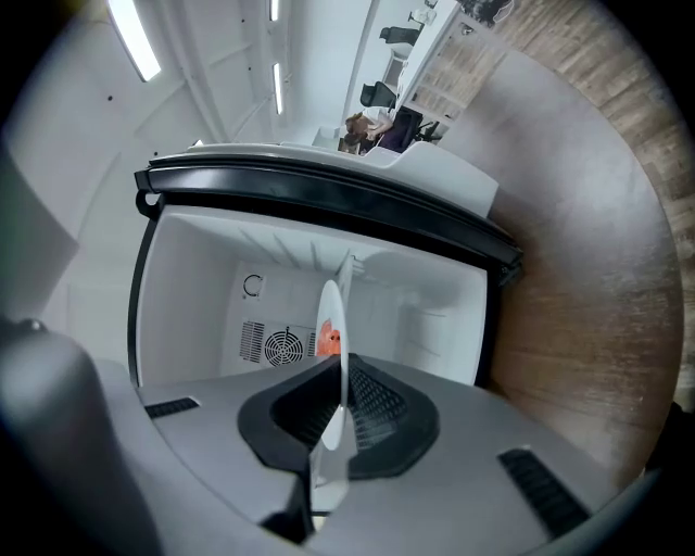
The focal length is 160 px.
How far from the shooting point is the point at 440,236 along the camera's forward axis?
0.495ft

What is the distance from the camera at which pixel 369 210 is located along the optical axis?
13.8cm

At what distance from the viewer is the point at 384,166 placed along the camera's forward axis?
137mm

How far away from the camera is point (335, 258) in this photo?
223 mm

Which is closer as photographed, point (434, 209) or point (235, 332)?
point (434, 209)

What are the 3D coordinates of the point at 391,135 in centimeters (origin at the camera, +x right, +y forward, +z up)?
(47.5, 142.7, 155.8)

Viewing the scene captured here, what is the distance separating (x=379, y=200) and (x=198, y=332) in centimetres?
35.1

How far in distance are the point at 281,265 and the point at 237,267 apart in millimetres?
110

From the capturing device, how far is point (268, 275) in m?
0.344

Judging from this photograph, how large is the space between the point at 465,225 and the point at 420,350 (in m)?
0.230

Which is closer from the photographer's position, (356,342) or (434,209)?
(434,209)

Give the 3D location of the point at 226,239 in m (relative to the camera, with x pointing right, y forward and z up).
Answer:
(-0.166, 0.191, 0.052)

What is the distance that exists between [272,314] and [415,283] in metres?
0.299

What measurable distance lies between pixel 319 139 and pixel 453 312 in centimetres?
532.5

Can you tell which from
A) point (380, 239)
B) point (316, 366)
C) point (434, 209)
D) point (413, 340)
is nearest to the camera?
point (316, 366)

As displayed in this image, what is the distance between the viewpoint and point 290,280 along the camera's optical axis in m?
0.350

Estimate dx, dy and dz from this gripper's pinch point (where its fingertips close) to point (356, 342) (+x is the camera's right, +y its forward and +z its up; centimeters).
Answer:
(2.7, 24.6, -9.2)

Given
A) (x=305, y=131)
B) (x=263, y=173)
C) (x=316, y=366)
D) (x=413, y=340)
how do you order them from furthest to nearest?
(x=305, y=131)
(x=413, y=340)
(x=263, y=173)
(x=316, y=366)

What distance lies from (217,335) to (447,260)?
0.436 meters

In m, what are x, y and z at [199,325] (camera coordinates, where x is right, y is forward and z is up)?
(-0.266, 0.228, -0.085)

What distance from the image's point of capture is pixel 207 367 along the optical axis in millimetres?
248

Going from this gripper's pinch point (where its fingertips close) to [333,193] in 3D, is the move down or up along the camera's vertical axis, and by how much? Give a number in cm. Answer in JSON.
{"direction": "up", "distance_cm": 12.3}

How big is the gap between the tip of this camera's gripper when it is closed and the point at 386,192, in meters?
0.133

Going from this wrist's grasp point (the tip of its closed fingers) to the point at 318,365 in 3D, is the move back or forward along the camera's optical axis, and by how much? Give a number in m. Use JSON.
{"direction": "back", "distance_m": 0.020}

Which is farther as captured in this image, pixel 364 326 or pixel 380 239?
pixel 364 326

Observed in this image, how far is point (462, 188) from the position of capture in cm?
14.2

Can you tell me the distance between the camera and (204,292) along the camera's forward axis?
0.780 ft
